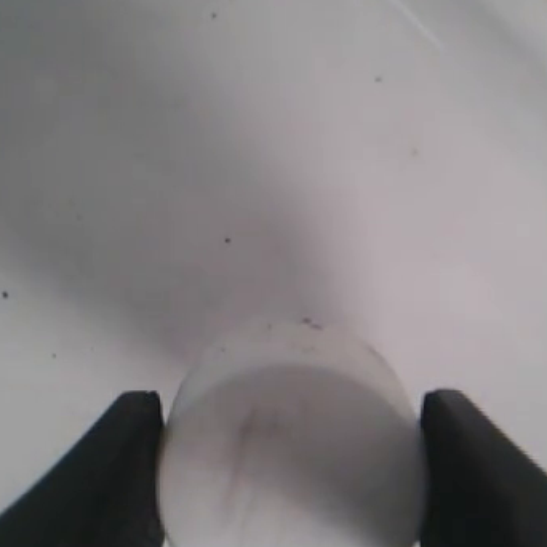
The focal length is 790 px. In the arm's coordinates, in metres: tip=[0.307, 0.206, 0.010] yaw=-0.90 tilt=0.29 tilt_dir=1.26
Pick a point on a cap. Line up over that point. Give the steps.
Cap: pixel (290, 493)
Spot straight below the gripper: (294, 453)
Gap right in the image ≈ 0.003 m
Gap up in the image ≈ 0.004 m
Image right, in the arm's axes = (cos(yaw), sin(yaw)) = (cos(-0.90), sin(-0.90)) = (0.622, -0.783)
Image up, in the arm's axes = (-sin(yaw), cos(yaw)) = (0.783, 0.622)
Move = gap right × image right + gap up × image up = 0.003 × (0.622, -0.783) + 0.004 × (0.783, 0.622) = (0.005, 0.000) m
New position = tip + move = (0.307, 0.206) + (0.005, 0.000) = (0.312, 0.206) m
Distance to move = √(0.005² + 0.000²) = 0.005 m
Lined up already (within 0.02 m)? 0.005 < 0.02, so yes
